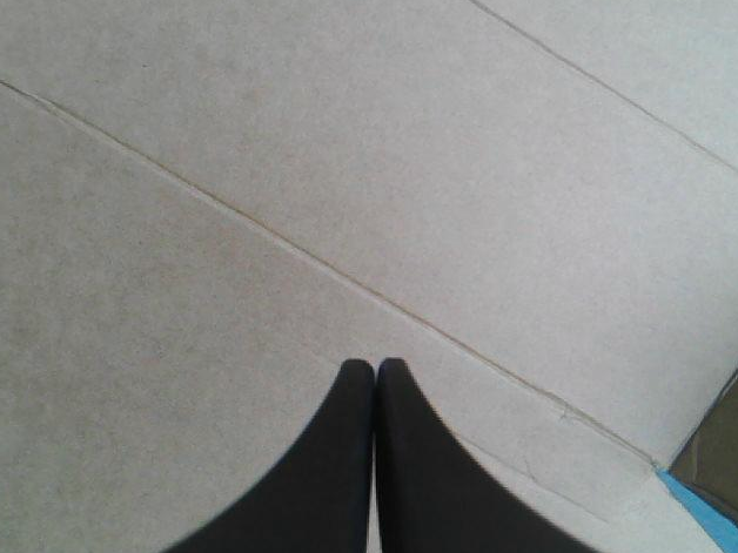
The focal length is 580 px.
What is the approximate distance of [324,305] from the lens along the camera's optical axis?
0.208 m

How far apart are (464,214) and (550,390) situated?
0.072 meters

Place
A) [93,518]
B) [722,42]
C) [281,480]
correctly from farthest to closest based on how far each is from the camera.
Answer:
[93,518], [722,42], [281,480]

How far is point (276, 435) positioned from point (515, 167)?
129 millimetres

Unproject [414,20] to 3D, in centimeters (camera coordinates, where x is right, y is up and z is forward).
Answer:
(1.5, 8.4, 18.9)

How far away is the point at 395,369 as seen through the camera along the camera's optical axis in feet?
0.371

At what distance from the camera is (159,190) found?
0.199 meters

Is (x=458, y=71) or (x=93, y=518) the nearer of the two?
(x=458, y=71)

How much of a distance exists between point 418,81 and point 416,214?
0.045 metres

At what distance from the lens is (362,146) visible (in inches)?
7.74

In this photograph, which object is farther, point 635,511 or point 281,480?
point 635,511

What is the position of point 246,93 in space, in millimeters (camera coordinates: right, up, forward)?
(-41, 62, 193)

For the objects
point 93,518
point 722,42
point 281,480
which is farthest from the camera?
point 93,518

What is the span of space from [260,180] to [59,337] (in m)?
0.091

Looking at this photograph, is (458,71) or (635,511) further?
(635,511)

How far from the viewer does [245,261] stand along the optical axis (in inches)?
8.04

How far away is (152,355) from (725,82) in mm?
218

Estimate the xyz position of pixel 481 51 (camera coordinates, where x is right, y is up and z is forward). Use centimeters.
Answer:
(3.7, 7.5, 19.0)

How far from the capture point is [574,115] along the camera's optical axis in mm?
195

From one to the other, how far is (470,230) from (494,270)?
0.017m

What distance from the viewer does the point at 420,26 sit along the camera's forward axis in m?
0.189

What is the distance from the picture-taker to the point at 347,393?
0.334ft

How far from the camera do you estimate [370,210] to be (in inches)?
7.91
